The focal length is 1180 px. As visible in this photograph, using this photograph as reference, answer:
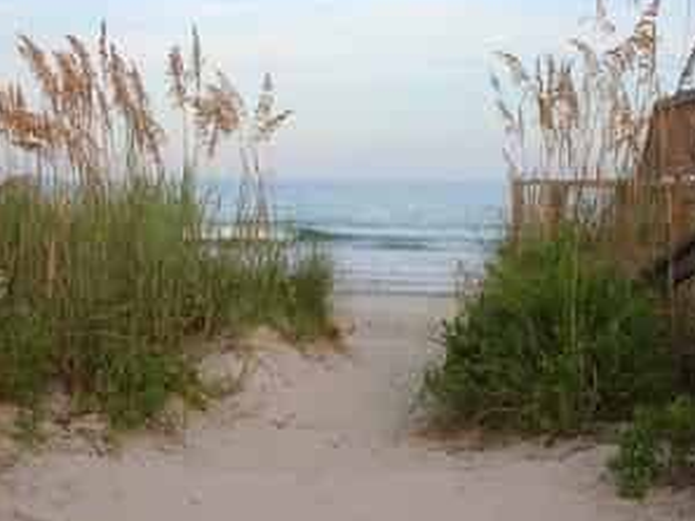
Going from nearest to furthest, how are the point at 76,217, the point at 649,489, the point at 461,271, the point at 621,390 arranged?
the point at 649,489, the point at 621,390, the point at 76,217, the point at 461,271

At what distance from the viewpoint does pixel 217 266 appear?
7467 millimetres

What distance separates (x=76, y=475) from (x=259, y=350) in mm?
2310

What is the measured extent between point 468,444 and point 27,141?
3.06m

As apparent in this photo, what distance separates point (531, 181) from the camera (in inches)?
293

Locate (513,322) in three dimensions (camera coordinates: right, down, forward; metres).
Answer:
(0.82, 0.31, 5.84)

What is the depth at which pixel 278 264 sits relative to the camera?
815 cm

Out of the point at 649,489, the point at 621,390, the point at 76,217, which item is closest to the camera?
the point at 649,489

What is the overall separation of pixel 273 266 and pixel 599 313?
2911mm

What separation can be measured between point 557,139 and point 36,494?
150 inches

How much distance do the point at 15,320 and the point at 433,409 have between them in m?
2.21

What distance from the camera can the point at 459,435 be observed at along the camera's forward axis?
5914mm

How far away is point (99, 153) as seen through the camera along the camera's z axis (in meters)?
7.23

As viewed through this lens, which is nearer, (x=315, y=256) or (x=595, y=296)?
(x=595, y=296)

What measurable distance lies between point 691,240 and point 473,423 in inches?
55.1

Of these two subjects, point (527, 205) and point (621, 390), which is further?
point (527, 205)

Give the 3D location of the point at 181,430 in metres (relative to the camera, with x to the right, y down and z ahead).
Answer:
(-0.83, 0.85, 5.93)

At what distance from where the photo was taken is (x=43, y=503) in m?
4.70

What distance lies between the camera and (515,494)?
4.88 m

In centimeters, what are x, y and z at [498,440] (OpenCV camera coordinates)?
(73, 87, 568)

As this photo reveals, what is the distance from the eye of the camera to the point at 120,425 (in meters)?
5.68

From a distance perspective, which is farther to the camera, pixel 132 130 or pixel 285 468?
pixel 132 130

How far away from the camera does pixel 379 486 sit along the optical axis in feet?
16.8
